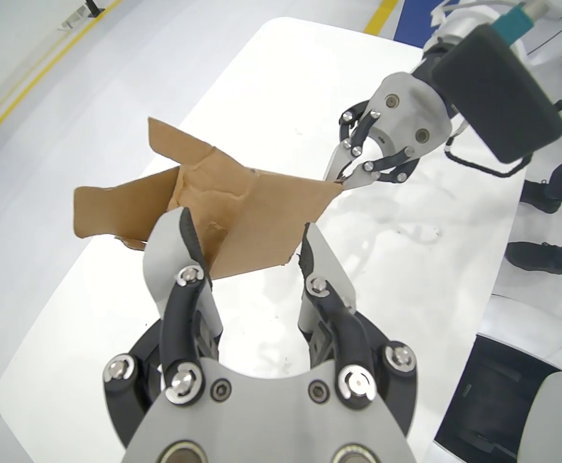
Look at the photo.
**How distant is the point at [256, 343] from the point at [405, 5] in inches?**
59 inches

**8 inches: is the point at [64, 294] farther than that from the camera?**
yes

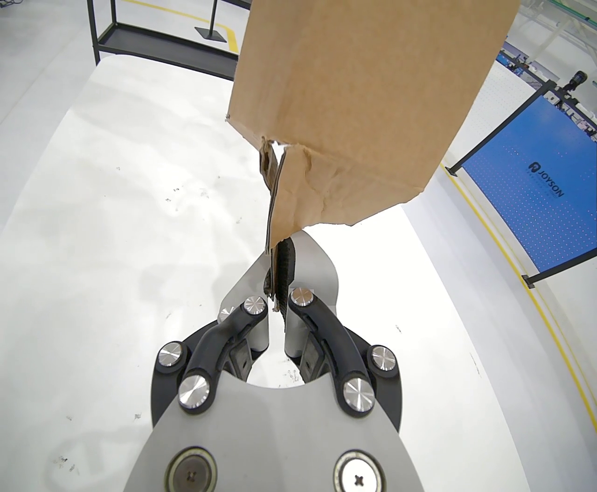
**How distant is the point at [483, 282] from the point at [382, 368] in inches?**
88 inches

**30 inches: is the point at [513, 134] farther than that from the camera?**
yes

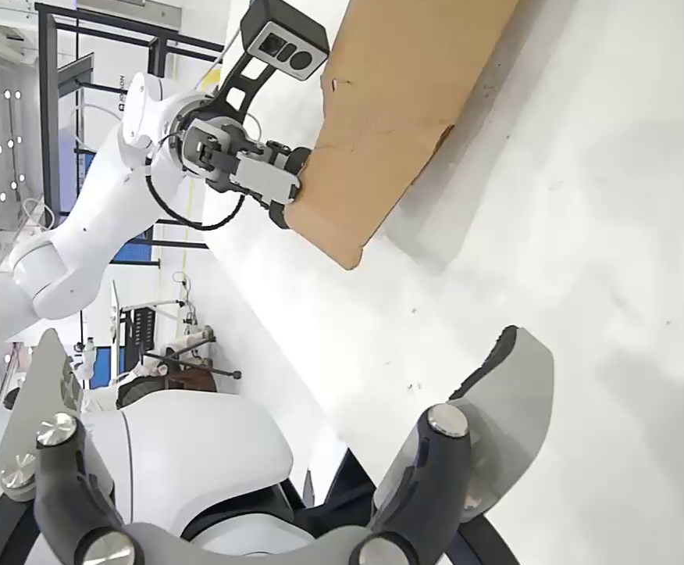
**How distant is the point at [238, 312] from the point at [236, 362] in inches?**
15 inches

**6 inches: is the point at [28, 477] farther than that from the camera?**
no

